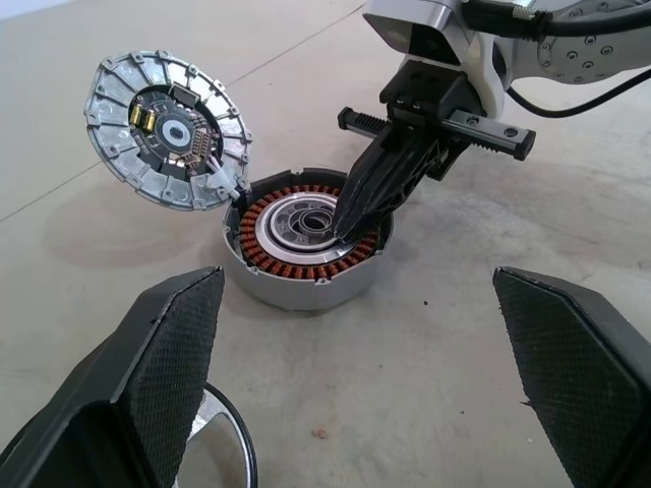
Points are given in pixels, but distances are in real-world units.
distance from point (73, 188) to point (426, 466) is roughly 276 mm
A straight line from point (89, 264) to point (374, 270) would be 163 mm long.
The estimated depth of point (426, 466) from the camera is 159 mm.
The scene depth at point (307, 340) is 198 mm.
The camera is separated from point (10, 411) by 170 mm.
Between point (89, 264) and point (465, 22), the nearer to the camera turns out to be point (465, 22).
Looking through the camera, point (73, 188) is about 272 mm away.
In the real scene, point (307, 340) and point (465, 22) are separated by 161 mm, point to point.
